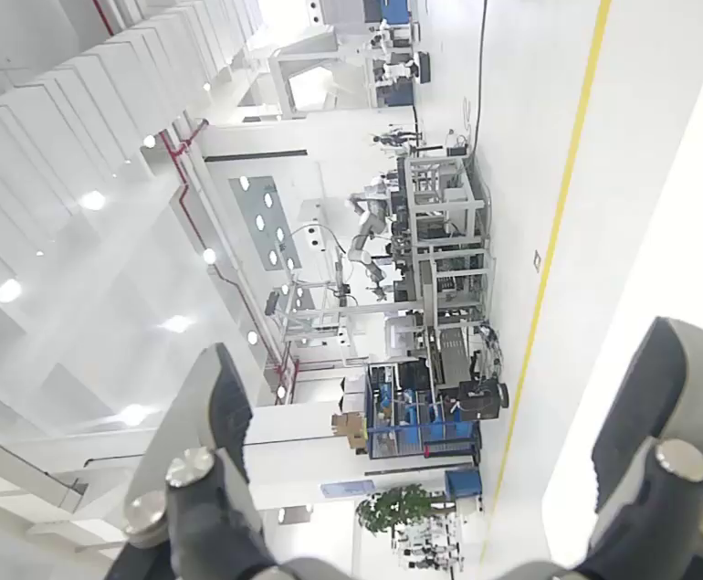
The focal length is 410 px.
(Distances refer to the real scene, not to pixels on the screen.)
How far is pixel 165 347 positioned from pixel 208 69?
417.4 cm

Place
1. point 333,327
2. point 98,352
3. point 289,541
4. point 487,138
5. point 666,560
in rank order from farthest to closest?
point 289,541, point 98,352, point 333,327, point 487,138, point 666,560

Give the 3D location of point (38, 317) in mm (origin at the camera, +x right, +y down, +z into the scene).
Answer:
(-3472, 360, 5441)

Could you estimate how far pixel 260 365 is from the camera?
27.053ft

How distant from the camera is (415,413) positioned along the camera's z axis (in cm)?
531.7

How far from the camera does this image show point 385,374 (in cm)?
568.0

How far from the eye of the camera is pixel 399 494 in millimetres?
5545

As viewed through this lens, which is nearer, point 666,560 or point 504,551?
point 666,560

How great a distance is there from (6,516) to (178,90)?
5.628 metres

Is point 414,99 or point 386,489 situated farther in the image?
point 414,99

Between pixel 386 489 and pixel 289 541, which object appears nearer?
pixel 386 489

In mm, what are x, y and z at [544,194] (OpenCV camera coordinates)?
(1240, -604, 2435)

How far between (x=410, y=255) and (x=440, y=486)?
10.999ft

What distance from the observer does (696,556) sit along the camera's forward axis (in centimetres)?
6.2

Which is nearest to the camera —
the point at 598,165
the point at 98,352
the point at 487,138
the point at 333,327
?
the point at 598,165

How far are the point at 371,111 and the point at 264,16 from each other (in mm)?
2286

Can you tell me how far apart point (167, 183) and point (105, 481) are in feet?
13.812

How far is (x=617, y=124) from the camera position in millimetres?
1544

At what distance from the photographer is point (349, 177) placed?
279.52 inches

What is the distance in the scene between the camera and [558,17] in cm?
208.2

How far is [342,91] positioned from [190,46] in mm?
2192

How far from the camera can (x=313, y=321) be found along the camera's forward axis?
17.407 ft

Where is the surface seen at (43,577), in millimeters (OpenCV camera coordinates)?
(-3722, 3620, 5650)
